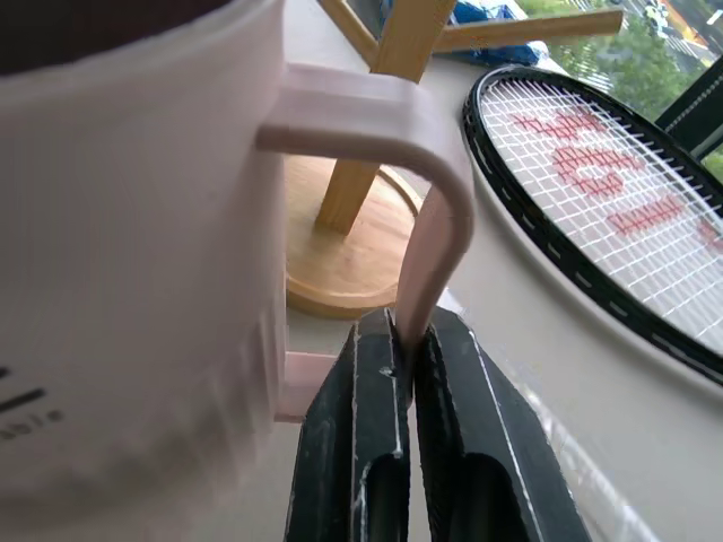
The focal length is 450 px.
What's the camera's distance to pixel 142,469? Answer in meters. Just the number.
0.091

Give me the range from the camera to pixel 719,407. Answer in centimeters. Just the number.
26.8

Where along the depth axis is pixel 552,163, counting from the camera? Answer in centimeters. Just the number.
36.9

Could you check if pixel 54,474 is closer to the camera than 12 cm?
yes

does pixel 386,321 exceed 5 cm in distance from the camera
yes

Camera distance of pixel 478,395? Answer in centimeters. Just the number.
6.5

